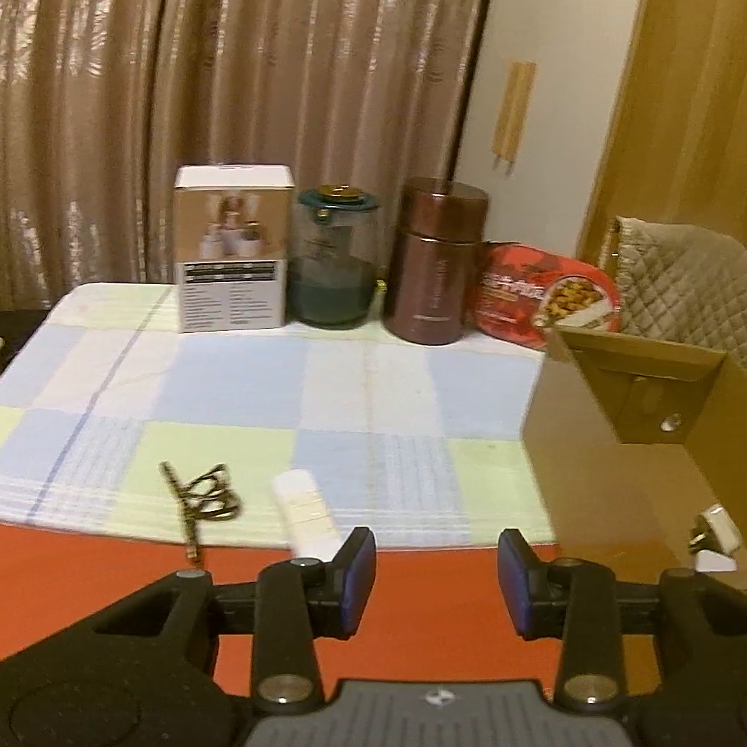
Quick question, how long is the brown flask? Measure in centimetres.
Around 20.5 cm.
What would you say the width of the brown flask is? Measure in centimetres.
Around 10.4 cm.
So how far is the cardboard box at 230,210 from the red cardboard sheet at 459,632? Measure in centimetres.
Around 47.5 cm.
